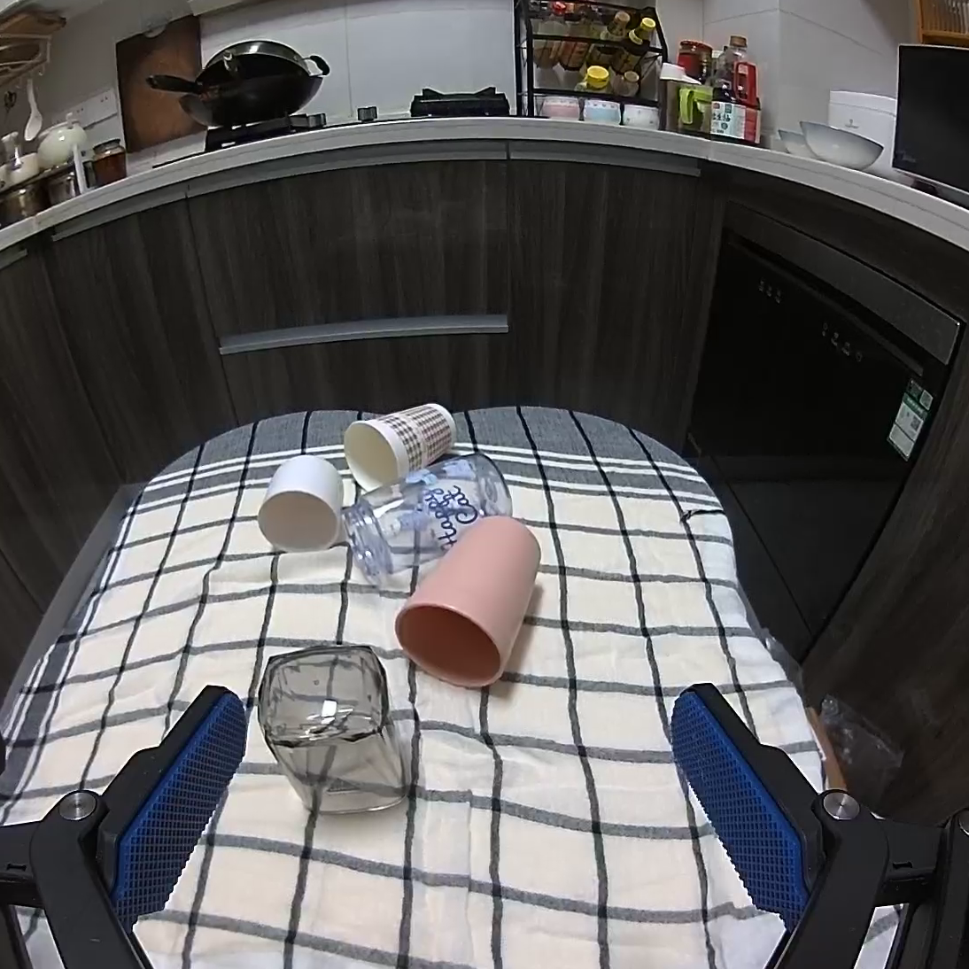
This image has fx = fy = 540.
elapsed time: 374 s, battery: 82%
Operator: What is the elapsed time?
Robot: 374 s
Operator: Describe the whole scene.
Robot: Several cups and a clear container lie on a table covered with a cream and dark checked cloth, with blue-padded gripper fingers at both sides. Behind it is a kitchen with dark wood-grain cabinets and a pale counter. A wok, bottles on a rack and bowls sit along the counter.
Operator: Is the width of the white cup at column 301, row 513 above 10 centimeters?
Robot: no
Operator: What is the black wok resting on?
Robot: A stove burner on the counter
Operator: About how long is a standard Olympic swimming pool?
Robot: 50 metres
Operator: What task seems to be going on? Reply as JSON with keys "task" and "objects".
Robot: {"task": "picking up or sorting cups with a gripper", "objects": ["cups", "clear container"]}
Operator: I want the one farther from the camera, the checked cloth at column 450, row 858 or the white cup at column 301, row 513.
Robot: the white cup
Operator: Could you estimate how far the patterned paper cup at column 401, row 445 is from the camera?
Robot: around 46.5 centimeters
